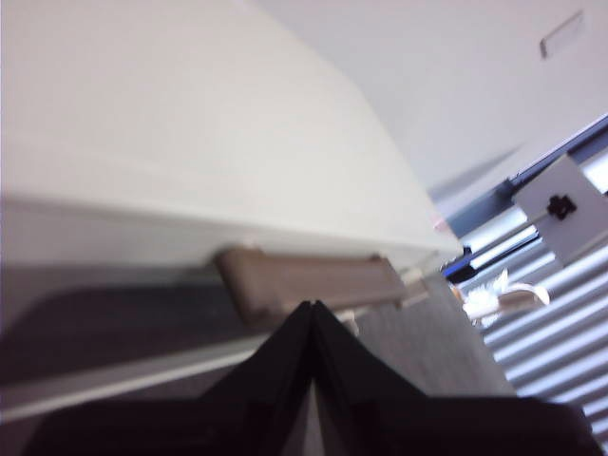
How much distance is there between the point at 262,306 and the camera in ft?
0.458

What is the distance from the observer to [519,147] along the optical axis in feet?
4.563

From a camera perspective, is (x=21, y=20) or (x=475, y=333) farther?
(x=475, y=333)

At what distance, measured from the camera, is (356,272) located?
0.210m

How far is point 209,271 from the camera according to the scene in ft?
0.493

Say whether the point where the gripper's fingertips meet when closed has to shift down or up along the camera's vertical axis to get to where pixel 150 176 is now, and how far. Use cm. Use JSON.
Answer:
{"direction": "up", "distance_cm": 4.3}

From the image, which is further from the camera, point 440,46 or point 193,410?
point 440,46

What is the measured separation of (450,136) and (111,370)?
40.16 inches

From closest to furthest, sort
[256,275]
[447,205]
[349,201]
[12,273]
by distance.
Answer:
[12,273] → [256,275] → [349,201] → [447,205]

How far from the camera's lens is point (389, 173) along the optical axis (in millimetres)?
323

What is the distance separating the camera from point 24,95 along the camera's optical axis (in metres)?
0.096

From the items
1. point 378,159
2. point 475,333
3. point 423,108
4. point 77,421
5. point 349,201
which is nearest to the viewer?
point 77,421

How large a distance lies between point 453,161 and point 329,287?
1.170 m

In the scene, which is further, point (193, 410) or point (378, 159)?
point (378, 159)

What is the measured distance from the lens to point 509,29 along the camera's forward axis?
80.7 centimetres

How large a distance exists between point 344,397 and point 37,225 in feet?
0.240

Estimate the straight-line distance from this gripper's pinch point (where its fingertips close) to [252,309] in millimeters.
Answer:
24

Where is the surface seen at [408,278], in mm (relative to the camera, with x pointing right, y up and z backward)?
(78, -41, -347)

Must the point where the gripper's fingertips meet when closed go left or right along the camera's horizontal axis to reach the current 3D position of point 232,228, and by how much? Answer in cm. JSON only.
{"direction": "left", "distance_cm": 2.6}

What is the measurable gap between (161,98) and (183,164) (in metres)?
0.029

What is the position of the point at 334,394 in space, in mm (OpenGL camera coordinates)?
(5, -33, -86)

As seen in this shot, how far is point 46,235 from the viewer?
3.81 inches

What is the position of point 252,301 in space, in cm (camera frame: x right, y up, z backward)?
(-1.9, -2.3, -13.8)

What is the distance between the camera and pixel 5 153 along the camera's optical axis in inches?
3.32

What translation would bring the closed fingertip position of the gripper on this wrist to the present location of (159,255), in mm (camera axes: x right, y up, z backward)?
(-46, 22, -3)

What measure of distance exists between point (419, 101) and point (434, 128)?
0.498 ft
